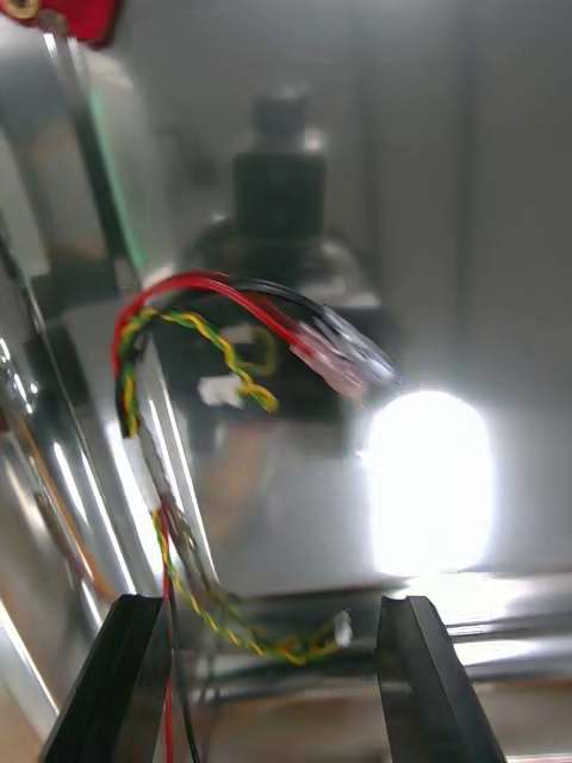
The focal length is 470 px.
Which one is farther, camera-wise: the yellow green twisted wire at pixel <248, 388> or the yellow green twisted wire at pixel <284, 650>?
yellow green twisted wire at pixel <284, 650>

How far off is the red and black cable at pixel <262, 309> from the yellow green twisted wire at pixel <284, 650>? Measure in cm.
12.4

